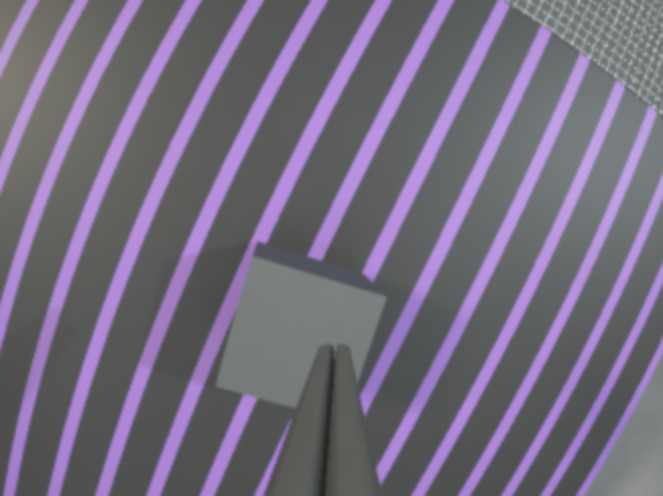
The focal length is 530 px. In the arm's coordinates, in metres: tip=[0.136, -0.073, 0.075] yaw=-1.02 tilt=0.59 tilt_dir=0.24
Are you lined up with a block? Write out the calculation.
Block: pixel (295, 322)
Spot straight below the gripper: (312, 289)
Offset right in the image ≈ -0.006 m
Offset up in the image ≈ -0.012 m
Image right, in the arm's axes = (cos(yaw), sin(yaw)) = (cos(-1.02), sin(-1.02)) = (0.523, -0.852)
Image up, in the arm's axes = (-sin(yaw), cos(yaw)) = (0.852, 0.523)
Move = offset right · image right + offset up · image up = -0.006 · (0.523, -0.852) + (-0.012) · (0.852, 0.523) = (-0.013, -0.001) m
New position = tip + move = (0.136, -0.073) + (-0.013, -0.001) = (0.123, -0.074) m
Distance to move = √((-0.013)² + (-0.001)²) = 0.013 m
Lined up (within 0.02 m)? 0.013 < 0.02, so yes
